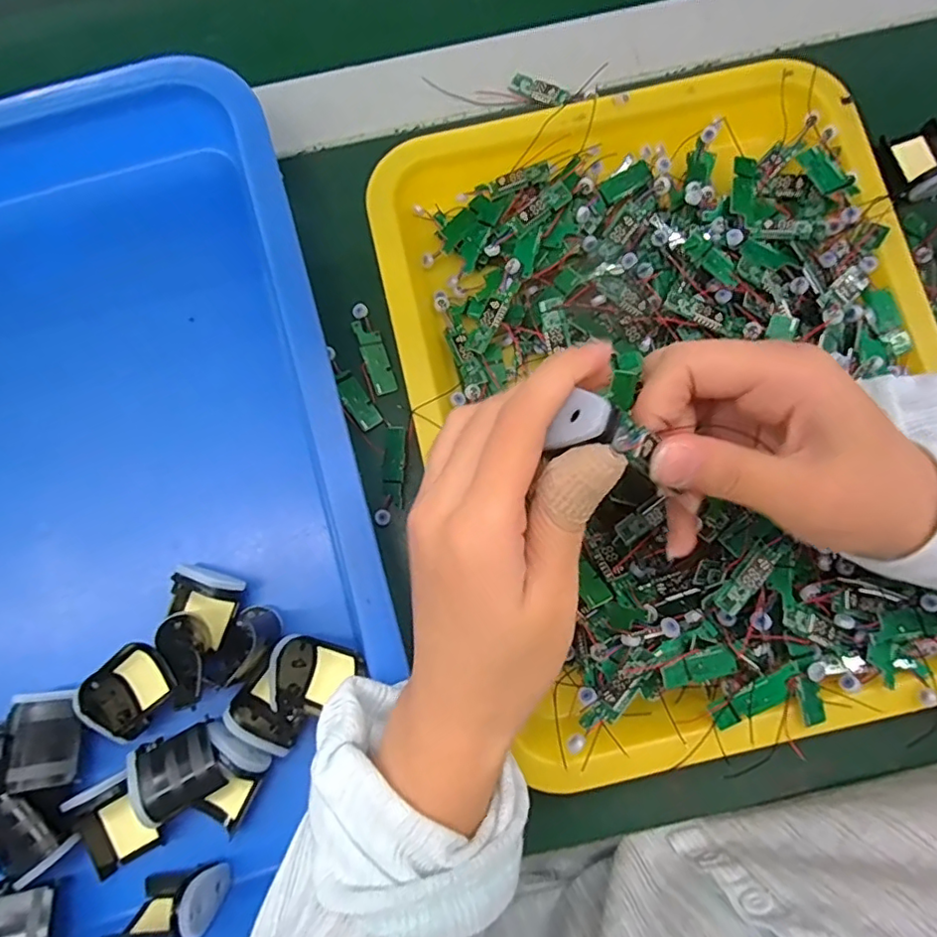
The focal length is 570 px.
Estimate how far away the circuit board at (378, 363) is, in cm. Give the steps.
Edge pixels: (362, 319), (388, 394)
Actual size ≈ 4.4 cm
Size in pixels = √((388 − 362)² + (394 − 319)²) = 79 px
Distance from the camera = focal length × actual size ÷ size in pixels = 570 × 4.4 ÷ 79 = 31.7 cm
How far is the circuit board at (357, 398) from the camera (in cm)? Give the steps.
Edge pixels: (338, 374), (375, 428)
Actual size ≈ 3.6 cm
Size in pixels = √((375 − 338)² + (428 − 374)²) = 65 px
Distance from the camera = focal length × actual size ÷ size in pixels = 570 × 3.6 ÷ 65 = 31.6 cm
